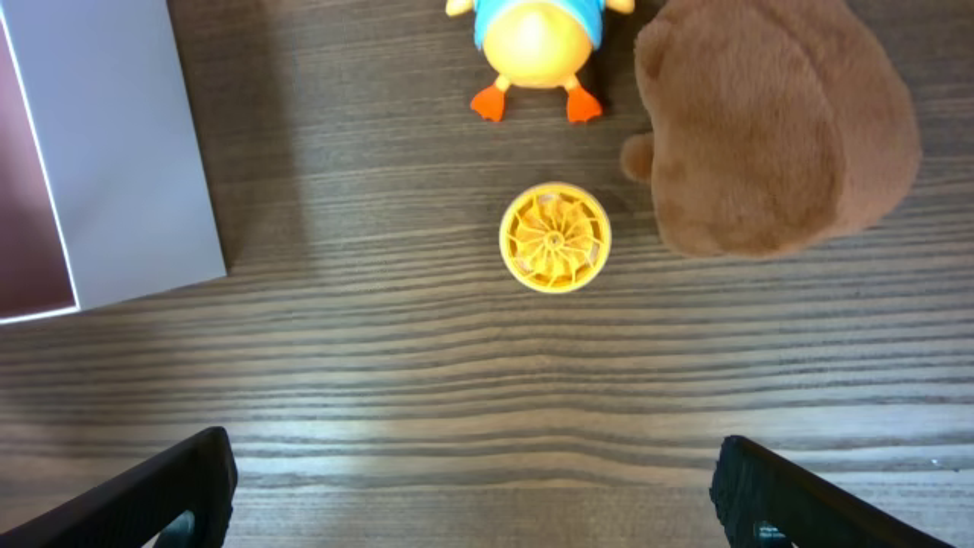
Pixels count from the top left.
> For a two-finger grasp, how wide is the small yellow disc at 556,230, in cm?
The true width of the small yellow disc at 556,230 is 5.1 centimeters.
